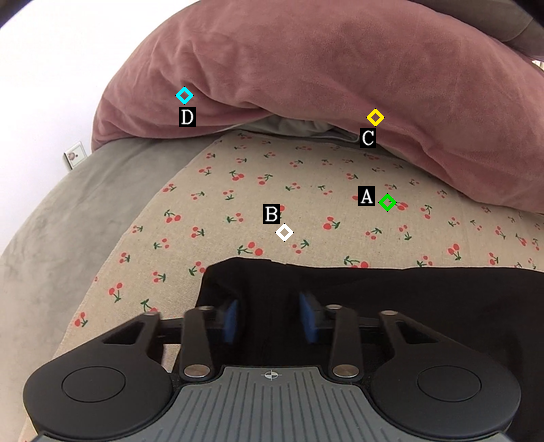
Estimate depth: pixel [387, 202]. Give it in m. 0.207
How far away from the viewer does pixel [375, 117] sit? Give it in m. 0.192
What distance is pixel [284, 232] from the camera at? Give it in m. 0.195
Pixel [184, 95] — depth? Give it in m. 0.232
